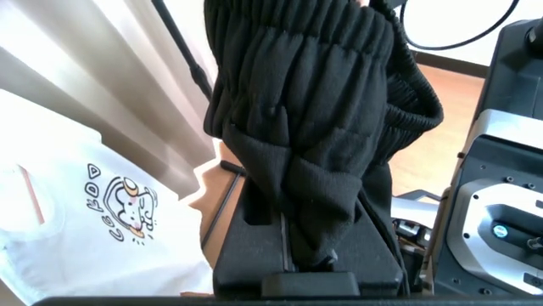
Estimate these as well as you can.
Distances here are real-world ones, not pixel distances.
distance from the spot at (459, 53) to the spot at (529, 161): 1331 mm.
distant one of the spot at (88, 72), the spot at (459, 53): The spot at (459, 53).
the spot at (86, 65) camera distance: 700 mm.
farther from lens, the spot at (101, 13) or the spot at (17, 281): The spot at (101, 13).
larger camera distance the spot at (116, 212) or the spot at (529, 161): The spot at (116, 212).
